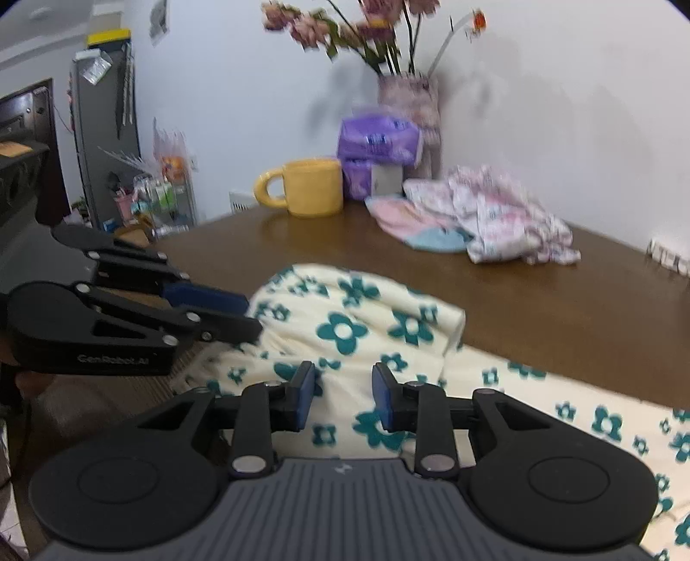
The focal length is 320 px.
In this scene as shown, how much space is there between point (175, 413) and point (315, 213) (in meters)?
0.443

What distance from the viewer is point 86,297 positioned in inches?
4.67

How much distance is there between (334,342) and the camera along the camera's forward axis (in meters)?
0.177

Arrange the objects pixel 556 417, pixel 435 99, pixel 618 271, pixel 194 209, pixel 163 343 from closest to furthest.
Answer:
pixel 163 343 → pixel 556 417 → pixel 618 271 → pixel 435 99 → pixel 194 209

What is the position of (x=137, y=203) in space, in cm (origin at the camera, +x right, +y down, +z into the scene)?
(-123.3, -53.2, 157.9)

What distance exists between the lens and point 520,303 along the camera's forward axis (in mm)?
279

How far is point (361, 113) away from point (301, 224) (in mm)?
238

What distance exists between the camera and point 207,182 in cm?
144.4

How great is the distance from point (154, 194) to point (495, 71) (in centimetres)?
166.1

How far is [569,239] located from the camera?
33.8 centimetres

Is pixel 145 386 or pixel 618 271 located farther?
pixel 618 271

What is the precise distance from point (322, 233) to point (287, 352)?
0.276 metres

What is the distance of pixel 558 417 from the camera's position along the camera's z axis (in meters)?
0.152

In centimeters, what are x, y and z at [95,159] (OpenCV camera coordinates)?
(-198.6, -106.4, 183.2)

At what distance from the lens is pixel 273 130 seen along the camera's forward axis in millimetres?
979

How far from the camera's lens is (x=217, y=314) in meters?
0.172

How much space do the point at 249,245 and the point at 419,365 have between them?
0.303 metres

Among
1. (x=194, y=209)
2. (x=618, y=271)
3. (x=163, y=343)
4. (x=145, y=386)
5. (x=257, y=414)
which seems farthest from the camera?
(x=194, y=209)

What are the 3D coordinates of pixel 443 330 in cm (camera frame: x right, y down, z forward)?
(5.7, 2.2, 18.0)

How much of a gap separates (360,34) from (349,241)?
38.8cm

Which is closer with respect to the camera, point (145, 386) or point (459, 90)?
point (145, 386)

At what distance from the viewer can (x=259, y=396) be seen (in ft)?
0.280

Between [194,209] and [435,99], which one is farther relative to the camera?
[194,209]
